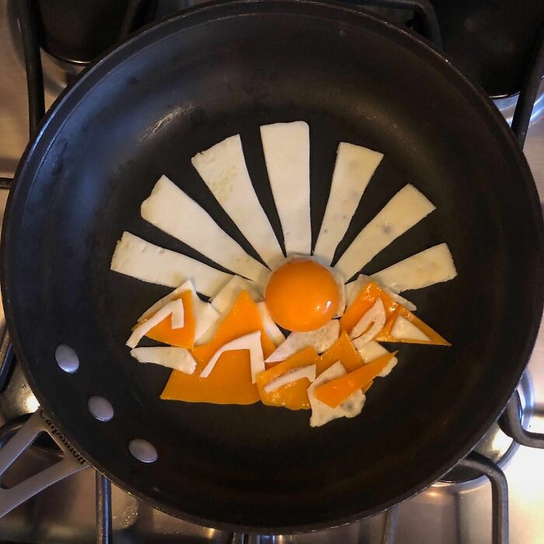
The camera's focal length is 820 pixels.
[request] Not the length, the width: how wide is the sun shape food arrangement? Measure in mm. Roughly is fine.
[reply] 186
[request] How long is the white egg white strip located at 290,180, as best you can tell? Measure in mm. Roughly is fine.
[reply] 71
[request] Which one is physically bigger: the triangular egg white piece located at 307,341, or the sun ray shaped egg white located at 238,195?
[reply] sun ray shaped egg white
